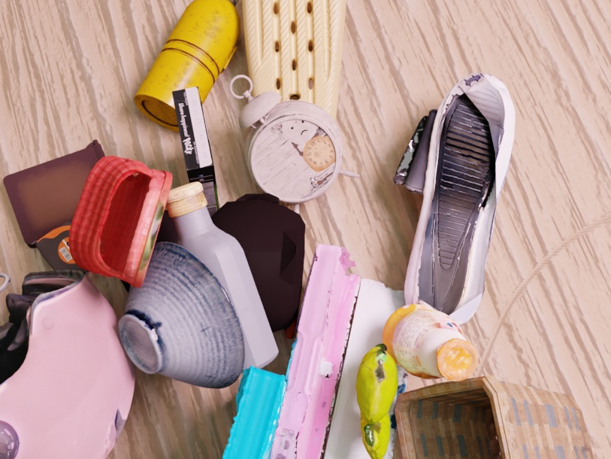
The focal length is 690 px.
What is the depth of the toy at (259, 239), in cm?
67.0
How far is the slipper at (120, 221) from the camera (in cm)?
60.2
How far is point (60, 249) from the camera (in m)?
0.715
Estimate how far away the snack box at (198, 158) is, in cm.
69.4
